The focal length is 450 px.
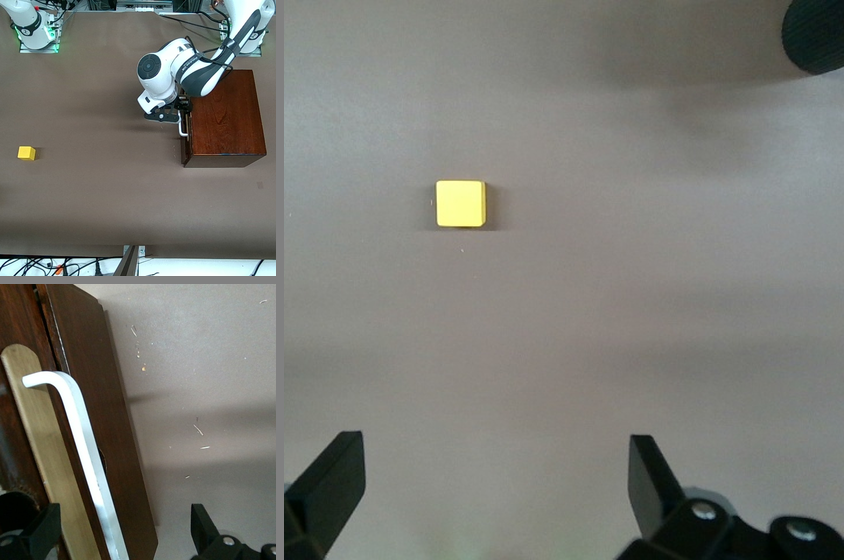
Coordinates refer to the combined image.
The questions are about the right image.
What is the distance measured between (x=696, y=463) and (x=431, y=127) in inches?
21.95

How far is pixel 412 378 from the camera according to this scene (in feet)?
1.89

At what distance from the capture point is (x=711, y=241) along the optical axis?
1.870 feet

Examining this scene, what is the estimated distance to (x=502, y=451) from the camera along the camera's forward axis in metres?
0.61

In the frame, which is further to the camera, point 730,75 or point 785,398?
point 785,398

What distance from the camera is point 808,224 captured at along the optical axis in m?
0.57

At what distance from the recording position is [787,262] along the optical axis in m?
0.58

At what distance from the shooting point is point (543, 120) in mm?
526

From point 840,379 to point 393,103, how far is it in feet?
2.19

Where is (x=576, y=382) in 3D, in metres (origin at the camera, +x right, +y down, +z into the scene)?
(0.015, 0.134, 0.594)

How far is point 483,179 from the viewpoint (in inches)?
21.01

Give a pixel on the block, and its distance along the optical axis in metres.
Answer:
(461, 202), 0.492 metres

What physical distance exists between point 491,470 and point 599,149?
445mm

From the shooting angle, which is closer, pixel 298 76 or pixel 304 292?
pixel 298 76

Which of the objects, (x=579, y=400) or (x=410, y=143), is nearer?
(x=410, y=143)

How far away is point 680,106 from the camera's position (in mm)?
535

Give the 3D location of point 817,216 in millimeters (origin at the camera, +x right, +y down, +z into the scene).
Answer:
(310, -78, 574)

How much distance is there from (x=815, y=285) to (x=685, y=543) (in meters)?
0.58
